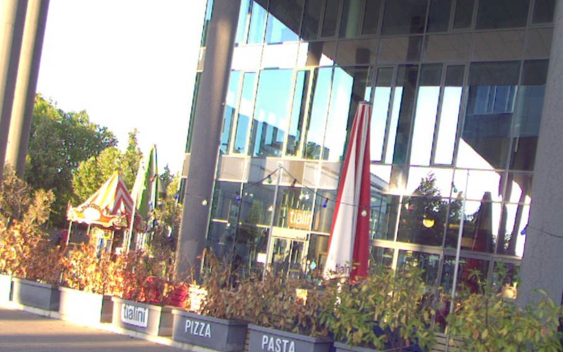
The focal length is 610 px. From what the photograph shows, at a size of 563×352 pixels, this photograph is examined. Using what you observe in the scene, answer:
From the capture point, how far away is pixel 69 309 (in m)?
9.67

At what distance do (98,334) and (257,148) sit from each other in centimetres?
1148

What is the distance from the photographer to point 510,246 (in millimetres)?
59645

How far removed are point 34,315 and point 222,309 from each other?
3.73 metres

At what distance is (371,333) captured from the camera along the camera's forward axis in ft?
22.9

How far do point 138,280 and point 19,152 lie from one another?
755 cm

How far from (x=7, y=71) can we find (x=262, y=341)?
8.78 m

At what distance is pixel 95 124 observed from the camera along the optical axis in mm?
78222

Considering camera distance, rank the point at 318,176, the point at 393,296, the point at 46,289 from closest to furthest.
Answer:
the point at 393,296
the point at 46,289
the point at 318,176

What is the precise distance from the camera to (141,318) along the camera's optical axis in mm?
8787

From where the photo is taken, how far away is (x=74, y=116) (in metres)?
79.5

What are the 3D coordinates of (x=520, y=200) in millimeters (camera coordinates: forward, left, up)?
(14558, -5816, -554)

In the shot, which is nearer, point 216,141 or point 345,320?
point 345,320

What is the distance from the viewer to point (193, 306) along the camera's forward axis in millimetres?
8655

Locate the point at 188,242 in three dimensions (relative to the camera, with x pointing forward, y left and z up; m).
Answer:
(12.90, 1.96, -1.37)

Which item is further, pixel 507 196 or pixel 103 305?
pixel 507 196

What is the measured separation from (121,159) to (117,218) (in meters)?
20.8

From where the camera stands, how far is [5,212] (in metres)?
13.2

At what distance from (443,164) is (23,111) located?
10461 millimetres

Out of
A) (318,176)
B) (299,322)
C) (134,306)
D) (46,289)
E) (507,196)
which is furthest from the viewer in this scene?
(318,176)

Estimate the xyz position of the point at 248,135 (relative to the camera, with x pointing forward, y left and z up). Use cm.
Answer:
(1952, 101, 118)

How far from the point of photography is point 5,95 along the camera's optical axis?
43.4 feet

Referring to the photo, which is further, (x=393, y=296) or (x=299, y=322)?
(x=299, y=322)
